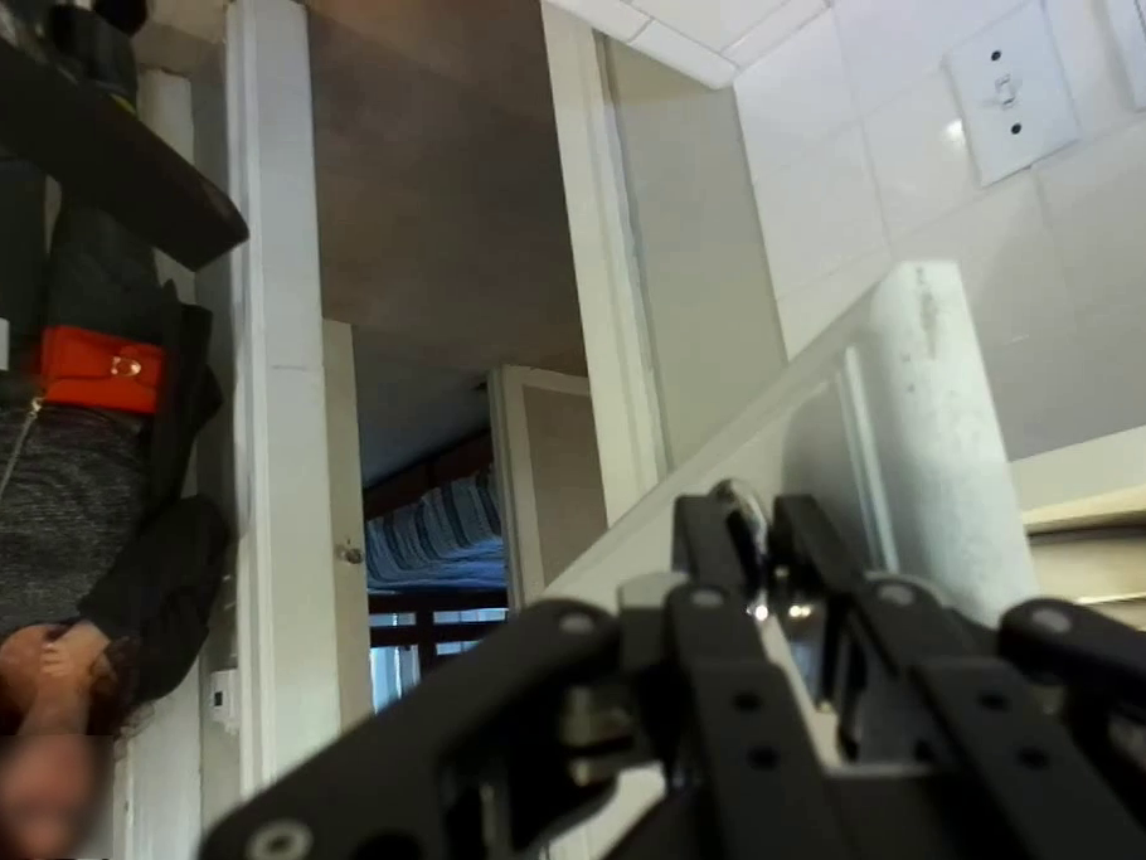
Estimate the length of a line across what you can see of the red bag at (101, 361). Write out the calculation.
Real size ≈ 12.1 cm
Endpoints: (96, 407), (105, 334)
Size in the image = √((105 - 96)² + (407 - 334)²) = 74 px
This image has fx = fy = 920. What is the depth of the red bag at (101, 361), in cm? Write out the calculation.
Distance = focal length · real size / size in the image = 920 · 12.1 / 74 = 150.4 cm
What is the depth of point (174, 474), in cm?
160.6
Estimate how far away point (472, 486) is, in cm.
479.9
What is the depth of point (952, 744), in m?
0.091
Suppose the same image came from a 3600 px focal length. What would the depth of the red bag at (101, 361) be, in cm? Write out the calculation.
Distance = focal length · real size / size in the image = 3600 · 12.1 / 74 = 588.6 cm
